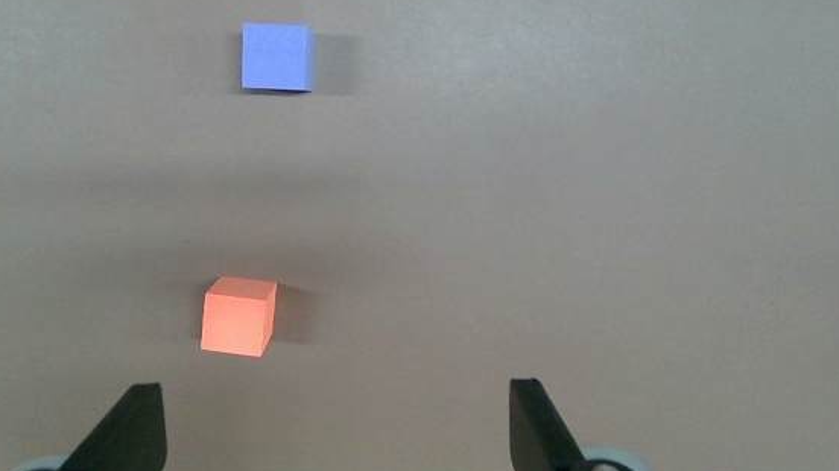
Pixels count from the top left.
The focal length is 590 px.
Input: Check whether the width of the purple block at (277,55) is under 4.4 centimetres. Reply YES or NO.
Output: NO
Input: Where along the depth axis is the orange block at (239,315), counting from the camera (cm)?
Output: From the lens, the orange block at (239,315) is about 58.3 centimetres away.
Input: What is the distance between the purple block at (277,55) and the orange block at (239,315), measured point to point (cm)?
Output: Going straight from the purple block at (277,55) to the orange block at (239,315) covers 25.7 centimetres.
